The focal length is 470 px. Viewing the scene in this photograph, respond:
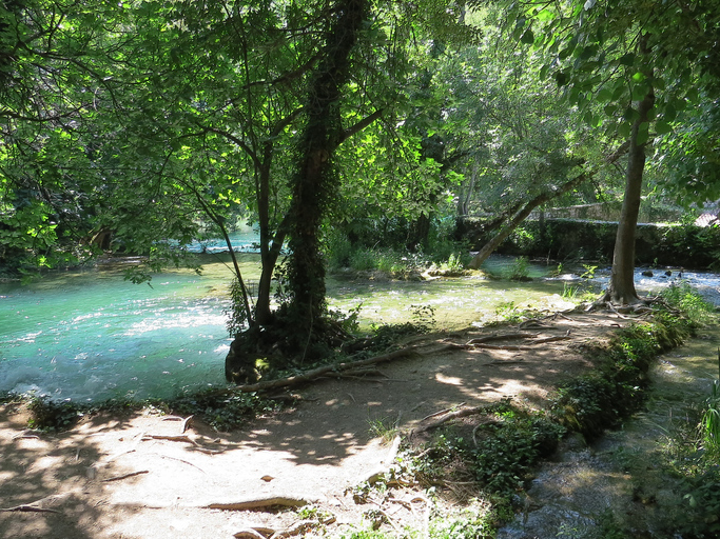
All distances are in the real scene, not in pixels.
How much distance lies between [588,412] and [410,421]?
2.03m

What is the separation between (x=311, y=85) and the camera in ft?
24.7

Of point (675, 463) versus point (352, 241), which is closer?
point (675, 463)

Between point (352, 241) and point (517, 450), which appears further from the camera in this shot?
point (352, 241)

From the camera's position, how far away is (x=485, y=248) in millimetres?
19688

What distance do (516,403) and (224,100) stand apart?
5981mm

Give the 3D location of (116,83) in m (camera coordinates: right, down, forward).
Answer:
(-3.83, -2.93, 7.38)

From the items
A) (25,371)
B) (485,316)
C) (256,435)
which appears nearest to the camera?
(256,435)

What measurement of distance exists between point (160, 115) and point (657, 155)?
299 inches

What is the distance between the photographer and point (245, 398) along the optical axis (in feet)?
21.3

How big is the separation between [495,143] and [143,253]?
40.1 feet

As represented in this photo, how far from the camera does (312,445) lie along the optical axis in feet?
17.1

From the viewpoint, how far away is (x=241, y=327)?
30.5ft

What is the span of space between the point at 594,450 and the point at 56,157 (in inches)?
338

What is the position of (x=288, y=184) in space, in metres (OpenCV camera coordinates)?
(-1.29, -1.52, 8.48)

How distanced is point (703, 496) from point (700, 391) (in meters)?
3.61

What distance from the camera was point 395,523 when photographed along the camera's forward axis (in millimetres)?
3512

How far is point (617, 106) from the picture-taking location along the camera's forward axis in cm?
320

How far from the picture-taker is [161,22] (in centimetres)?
818

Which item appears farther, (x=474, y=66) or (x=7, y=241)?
(x=474, y=66)

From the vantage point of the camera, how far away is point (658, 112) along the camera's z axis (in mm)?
3900

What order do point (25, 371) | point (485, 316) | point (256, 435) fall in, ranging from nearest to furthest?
point (256, 435)
point (25, 371)
point (485, 316)

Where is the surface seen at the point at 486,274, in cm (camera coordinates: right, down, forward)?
(512, 19, 1942)
